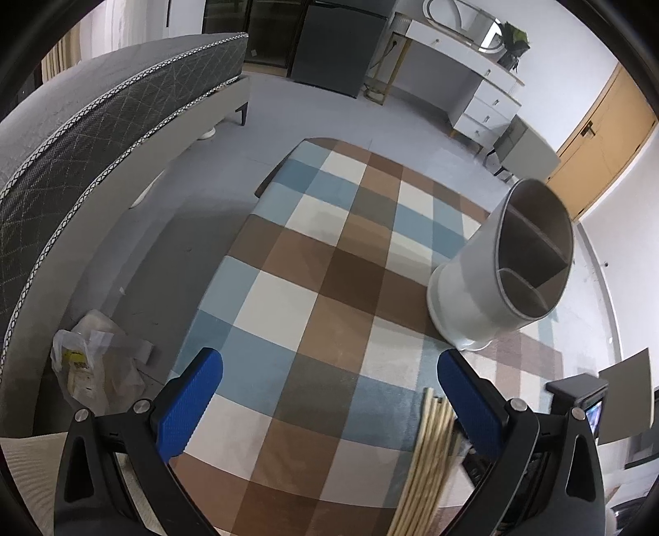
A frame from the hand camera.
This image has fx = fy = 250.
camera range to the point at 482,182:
127 centimeters
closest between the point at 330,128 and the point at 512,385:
the point at 512,385
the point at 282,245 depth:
27 centimeters
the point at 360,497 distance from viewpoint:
17 centimeters
